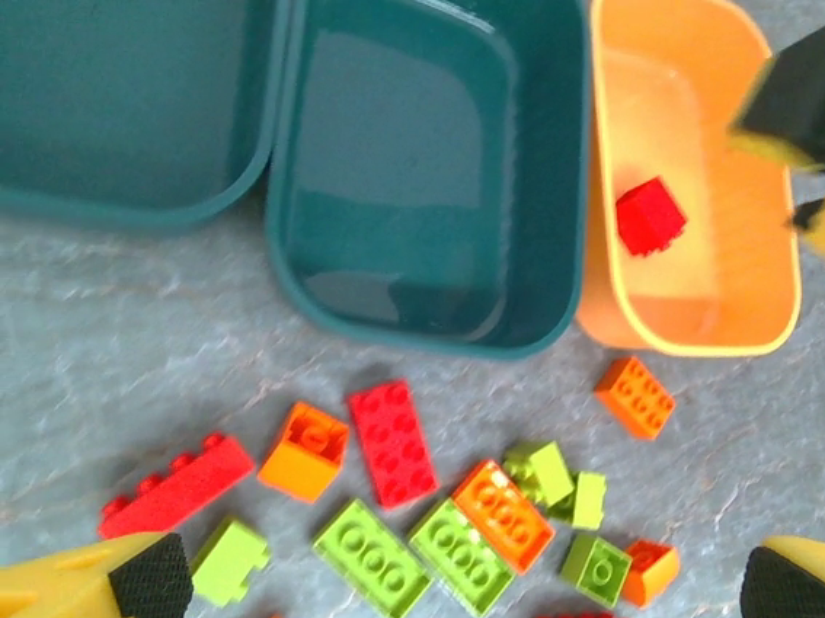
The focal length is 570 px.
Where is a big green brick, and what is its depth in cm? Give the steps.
Position in the image: (357, 544)
Opposite edges: (353, 585), (396, 539)
Size in the image = √((396 - 353)² + (585 - 539)²) = 63 px
Real size ≈ 3.1 cm
Depth = focal length · real size / size in the image = 570 · 3.1 / 63 = 28.0 cm
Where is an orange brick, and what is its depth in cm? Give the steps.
Position in the image: (629, 388)
Opposite edges: (608, 370), (663, 425)
Size in the image = √((663 - 608)² + (425 - 370)²) = 78 px
Real size ≈ 5.1 cm
Depth = focal length · real size / size in the image = 570 · 5.1 / 78 = 37.3 cm
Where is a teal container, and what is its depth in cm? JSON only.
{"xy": [422, 122], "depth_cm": 35.0}
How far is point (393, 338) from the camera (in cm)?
25.9
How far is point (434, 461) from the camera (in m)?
0.33
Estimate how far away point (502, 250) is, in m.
0.36
